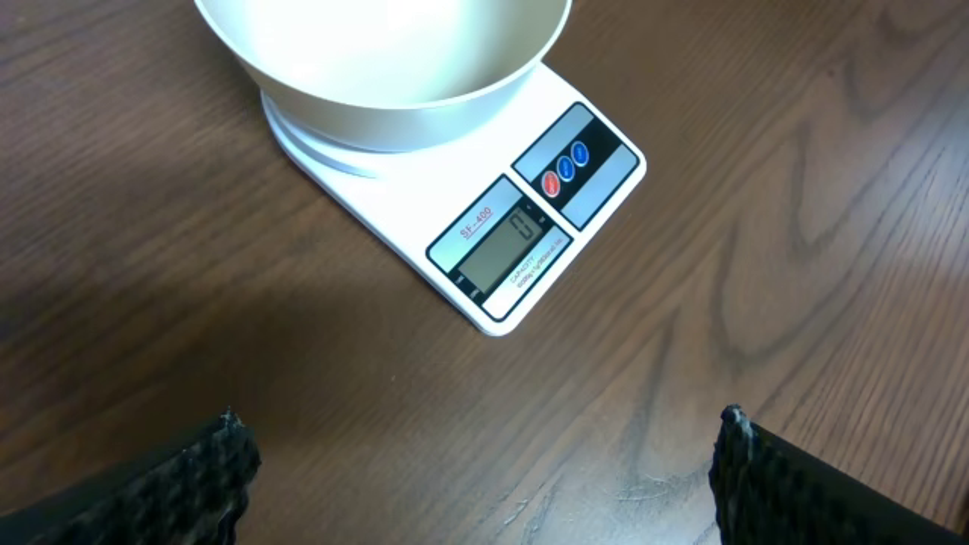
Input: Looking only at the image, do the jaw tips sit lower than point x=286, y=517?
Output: No.
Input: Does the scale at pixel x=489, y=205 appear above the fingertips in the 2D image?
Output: Yes.
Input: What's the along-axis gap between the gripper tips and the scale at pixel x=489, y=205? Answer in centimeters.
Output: Roughly 19.0 centimetres.
